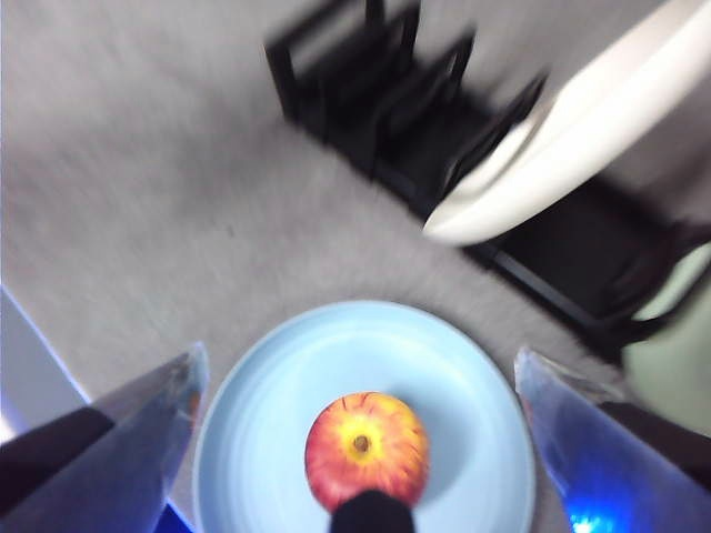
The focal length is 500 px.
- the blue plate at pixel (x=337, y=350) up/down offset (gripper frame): down by 4.2 inches
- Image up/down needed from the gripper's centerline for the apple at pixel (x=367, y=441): down
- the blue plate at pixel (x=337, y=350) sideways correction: left by 0.7 inches
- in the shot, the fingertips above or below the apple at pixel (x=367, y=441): above
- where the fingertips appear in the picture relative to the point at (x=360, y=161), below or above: below
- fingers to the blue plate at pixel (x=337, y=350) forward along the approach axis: 7.3 inches
